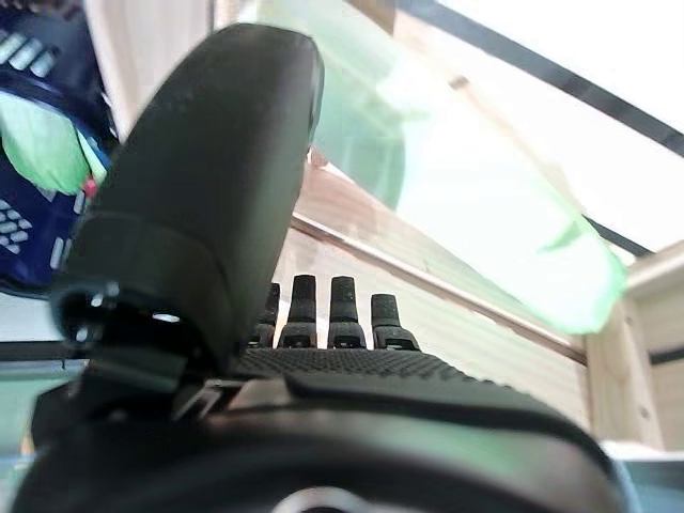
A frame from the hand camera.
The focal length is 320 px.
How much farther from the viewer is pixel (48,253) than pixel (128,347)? 52.2 centimetres
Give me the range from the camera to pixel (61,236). 59.2 centimetres
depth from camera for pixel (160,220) 5.4 centimetres
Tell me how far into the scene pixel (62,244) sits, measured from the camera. 59.0 centimetres
